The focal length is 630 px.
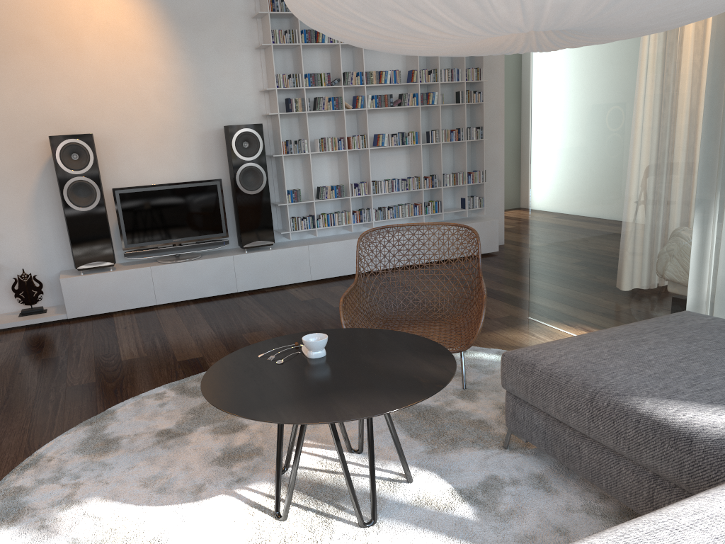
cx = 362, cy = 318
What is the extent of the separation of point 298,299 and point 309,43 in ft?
6.78

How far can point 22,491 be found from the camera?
235 centimetres

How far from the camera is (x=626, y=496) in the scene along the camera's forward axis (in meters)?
1.85

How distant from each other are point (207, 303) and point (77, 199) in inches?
47.0

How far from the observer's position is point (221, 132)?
5.13 meters

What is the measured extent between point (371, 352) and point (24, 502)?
1.38 m

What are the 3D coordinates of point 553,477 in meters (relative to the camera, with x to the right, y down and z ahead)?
(0.67, 0.56, 2.21)

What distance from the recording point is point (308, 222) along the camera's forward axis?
5.39m

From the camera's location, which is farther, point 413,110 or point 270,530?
point 413,110

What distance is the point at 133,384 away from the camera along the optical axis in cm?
336

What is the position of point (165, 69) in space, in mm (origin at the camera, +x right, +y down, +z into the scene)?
(-1527, -1936, 4850)

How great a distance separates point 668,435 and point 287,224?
4.10 metres

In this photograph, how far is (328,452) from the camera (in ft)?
8.16

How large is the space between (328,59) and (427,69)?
3.13 feet

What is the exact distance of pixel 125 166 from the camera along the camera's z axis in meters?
4.91

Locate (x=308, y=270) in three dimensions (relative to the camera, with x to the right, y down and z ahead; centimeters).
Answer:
(-46, -42, 534)

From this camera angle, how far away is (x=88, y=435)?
9.14ft

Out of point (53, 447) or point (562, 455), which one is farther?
point (53, 447)

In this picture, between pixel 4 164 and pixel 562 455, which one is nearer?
pixel 562 455

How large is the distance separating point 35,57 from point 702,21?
14.0ft

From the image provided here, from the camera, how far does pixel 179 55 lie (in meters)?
4.87

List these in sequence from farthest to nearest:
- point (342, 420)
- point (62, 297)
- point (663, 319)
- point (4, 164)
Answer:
1. point (62, 297)
2. point (4, 164)
3. point (663, 319)
4. point (342, 420)

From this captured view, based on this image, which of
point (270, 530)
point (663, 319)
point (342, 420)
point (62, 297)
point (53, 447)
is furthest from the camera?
point (62, 297)
